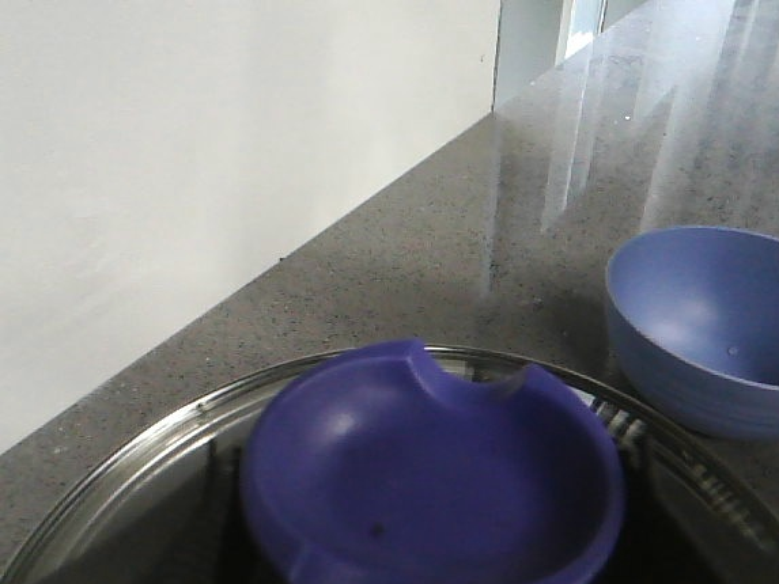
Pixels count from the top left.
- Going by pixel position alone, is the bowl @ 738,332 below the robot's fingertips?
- No.
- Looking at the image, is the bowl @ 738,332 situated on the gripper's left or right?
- Right.
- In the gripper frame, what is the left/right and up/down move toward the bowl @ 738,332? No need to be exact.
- 19 cm to the right, 10 cm down.
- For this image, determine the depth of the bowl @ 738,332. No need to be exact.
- 42 cm.
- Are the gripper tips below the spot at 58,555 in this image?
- No.
